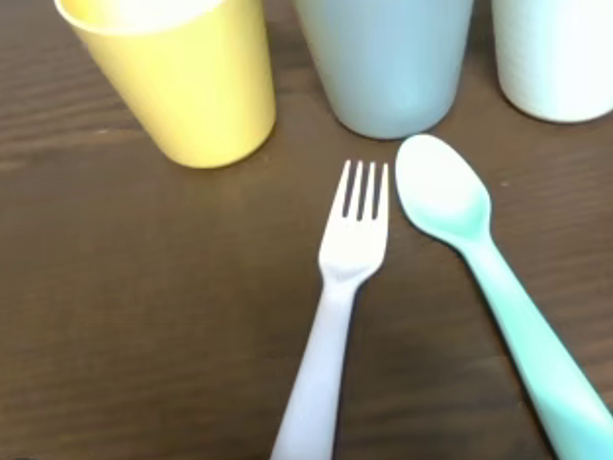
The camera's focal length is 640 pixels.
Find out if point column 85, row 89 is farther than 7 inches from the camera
yes
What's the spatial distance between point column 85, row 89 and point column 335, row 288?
189 millimetres
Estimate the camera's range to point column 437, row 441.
202 millimetres
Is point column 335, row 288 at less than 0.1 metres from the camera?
no
